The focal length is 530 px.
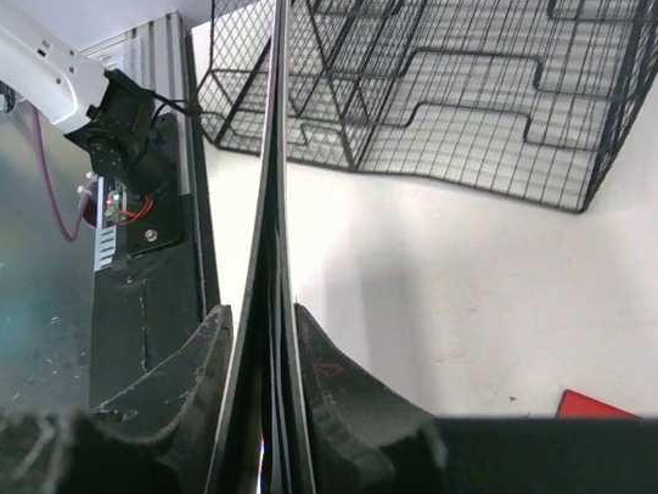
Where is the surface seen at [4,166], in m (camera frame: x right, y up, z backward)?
(-0.475, 0.119, -0.715)

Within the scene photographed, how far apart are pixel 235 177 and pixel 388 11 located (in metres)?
0.279

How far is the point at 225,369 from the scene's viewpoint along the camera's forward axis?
0.107m

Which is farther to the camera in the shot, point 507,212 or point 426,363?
point 507,212

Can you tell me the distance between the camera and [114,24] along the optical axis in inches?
30.60

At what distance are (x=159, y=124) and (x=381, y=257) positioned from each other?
35.3cm

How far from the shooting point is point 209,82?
2.256 feet

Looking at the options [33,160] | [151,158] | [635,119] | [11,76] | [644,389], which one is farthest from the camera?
[33,160]

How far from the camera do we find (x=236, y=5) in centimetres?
78.7

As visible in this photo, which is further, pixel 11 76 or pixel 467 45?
pixel 467 45

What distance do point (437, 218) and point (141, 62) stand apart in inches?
19.70

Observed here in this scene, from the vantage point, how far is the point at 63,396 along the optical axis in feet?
1.700

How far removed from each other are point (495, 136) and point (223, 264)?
304 millimetres

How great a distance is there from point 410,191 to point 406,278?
0.307 ft

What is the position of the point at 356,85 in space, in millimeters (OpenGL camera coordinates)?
(29, 183, -607)

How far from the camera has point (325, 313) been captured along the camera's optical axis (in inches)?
19.61

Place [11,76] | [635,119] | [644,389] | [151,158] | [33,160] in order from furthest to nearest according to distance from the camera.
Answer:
1. [33,160]
2. [151,158]
3. [635,119]
4. [11,76]
5. [644,389]

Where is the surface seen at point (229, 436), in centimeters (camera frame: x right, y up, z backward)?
(-1.8, -3.3, -9.0)

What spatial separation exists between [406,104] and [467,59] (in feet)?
0.275

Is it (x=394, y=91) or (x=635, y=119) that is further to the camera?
(x=394, y=91)

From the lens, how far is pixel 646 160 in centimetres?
49.7

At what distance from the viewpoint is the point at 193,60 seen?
71.8cm

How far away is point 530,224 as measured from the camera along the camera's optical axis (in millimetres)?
493
